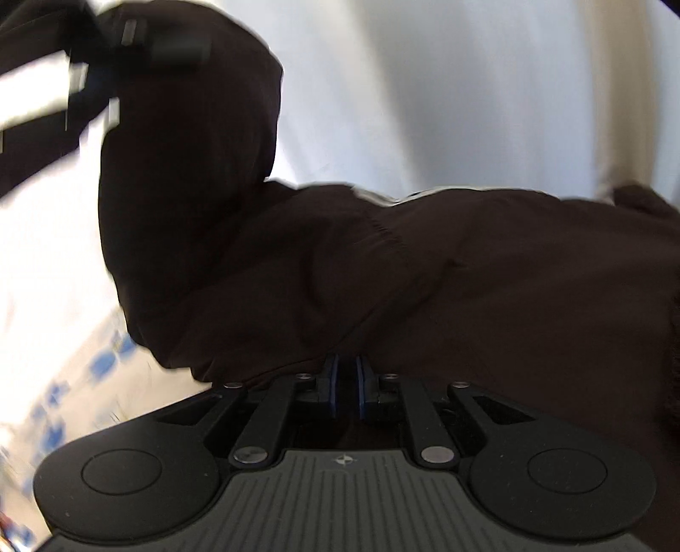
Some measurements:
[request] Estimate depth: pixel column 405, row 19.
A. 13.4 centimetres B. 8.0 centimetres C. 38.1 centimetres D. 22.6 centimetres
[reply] D. 22.6 centimetres
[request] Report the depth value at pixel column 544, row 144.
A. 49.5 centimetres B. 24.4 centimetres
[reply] B. 24.4 centimetres
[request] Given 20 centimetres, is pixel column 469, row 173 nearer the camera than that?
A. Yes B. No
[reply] B. No
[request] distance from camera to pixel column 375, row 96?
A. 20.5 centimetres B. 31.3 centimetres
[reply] B. 31.3 centimetres
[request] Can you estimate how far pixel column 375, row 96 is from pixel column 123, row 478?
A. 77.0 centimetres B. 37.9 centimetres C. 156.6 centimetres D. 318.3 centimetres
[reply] B. 37.9 centimetres
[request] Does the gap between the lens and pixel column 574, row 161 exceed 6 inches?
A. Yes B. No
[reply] A. Yes
